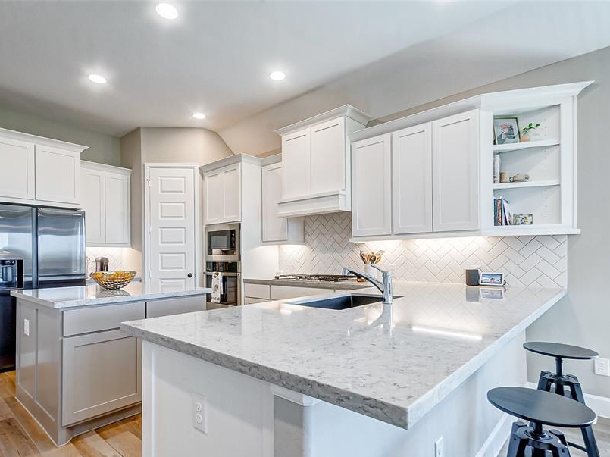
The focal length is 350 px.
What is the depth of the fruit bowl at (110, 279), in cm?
263.7
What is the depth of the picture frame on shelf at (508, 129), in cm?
287.9
